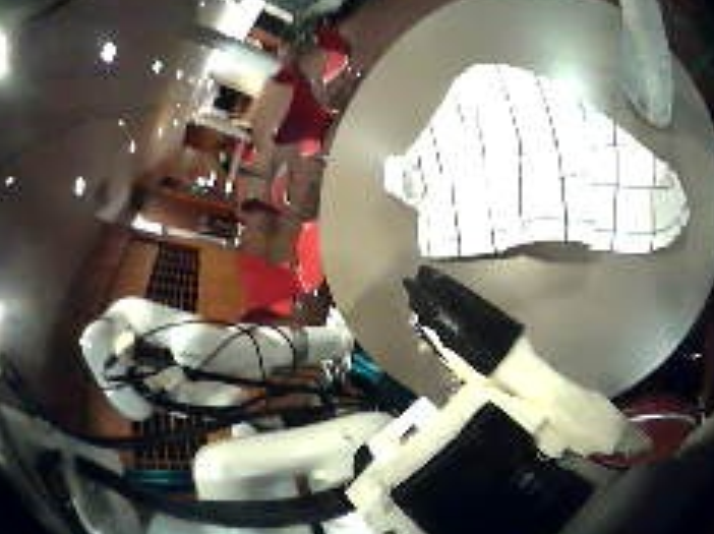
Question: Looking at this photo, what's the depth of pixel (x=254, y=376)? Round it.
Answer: It's 18 in away.

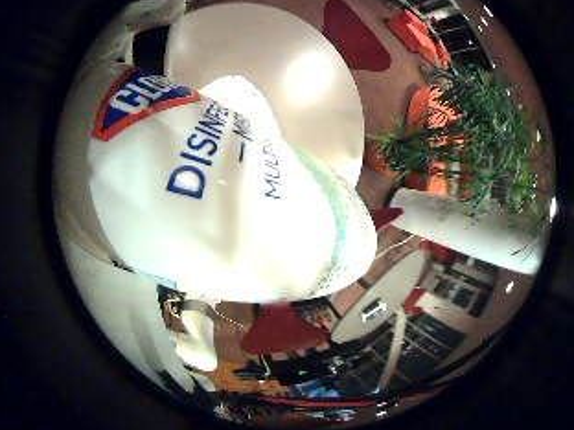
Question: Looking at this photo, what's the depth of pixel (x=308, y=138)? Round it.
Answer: It's 12 in away.

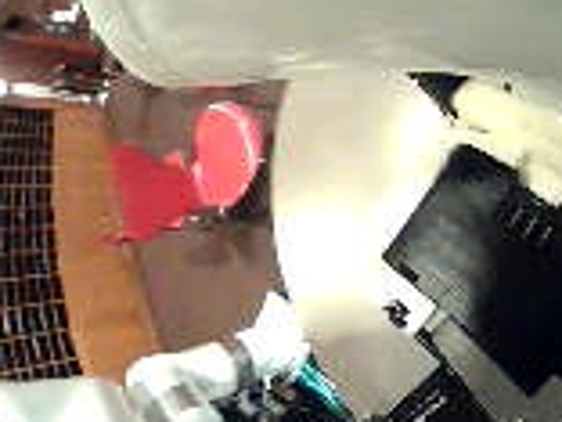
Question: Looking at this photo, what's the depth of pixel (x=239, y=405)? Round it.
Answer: It's 22 in away.

